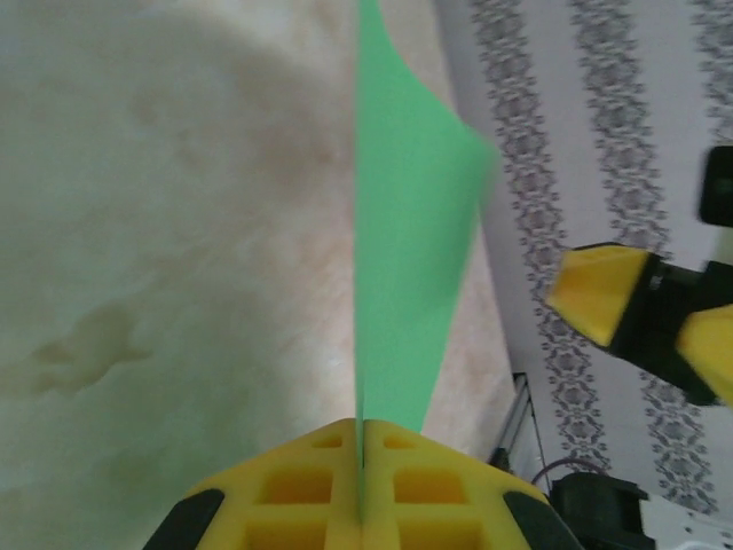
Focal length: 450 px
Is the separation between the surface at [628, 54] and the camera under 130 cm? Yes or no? yes
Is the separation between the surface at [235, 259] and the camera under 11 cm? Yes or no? no
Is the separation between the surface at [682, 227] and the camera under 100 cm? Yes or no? yes
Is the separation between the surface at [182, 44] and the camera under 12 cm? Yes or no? no
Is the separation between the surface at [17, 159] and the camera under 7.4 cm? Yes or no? no
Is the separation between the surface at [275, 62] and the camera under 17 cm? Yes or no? no
